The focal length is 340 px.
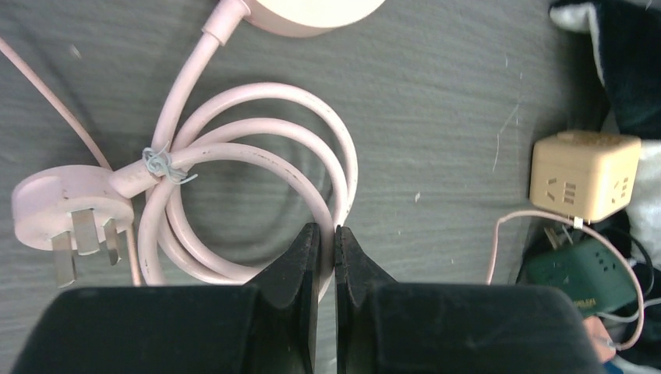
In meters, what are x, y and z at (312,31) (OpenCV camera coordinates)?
(-0.008, -0.074, 0.157)

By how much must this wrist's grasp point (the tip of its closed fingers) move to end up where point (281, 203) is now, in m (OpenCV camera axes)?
(-0.025, -0.010, 0.039)

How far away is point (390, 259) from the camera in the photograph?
240 mm

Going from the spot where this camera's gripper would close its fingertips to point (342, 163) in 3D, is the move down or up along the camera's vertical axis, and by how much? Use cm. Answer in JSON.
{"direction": "up", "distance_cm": 3.2}

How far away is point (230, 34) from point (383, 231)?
5.94 inches

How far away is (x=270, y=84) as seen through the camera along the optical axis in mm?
154

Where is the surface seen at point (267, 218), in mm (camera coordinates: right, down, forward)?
(-35, 16, 186)

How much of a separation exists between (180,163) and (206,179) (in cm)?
4.0

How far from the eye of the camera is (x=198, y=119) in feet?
0.448

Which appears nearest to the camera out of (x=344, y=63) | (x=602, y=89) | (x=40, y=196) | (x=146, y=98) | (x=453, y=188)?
(x=40, y=196)

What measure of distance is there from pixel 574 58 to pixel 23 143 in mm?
369

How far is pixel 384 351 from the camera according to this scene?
0.099 feet

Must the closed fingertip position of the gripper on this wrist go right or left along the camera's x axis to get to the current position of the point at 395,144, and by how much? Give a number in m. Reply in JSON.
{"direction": "right", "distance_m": 0.044}

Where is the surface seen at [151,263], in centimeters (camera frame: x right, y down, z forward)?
(-7.0, 2.9, 13.1)

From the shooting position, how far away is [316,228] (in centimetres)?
12.9

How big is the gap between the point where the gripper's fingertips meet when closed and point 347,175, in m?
0.042

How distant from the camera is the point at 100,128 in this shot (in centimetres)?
13.9

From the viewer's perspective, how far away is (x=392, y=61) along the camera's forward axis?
198mm

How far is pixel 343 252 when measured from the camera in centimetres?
10.3

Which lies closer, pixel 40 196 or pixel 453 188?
pixel 40 196

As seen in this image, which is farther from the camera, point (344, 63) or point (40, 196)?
point (344, 63)

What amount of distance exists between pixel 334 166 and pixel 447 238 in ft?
0.465

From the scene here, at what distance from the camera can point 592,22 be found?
23.4 centimetres

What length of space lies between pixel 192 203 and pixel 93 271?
0.052 meters

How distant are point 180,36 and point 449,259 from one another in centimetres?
23.9

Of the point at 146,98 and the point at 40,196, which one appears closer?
the point at 40,196

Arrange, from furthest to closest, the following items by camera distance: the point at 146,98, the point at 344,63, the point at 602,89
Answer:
the point at 602,89
the point at 344,63
the point at 146,98
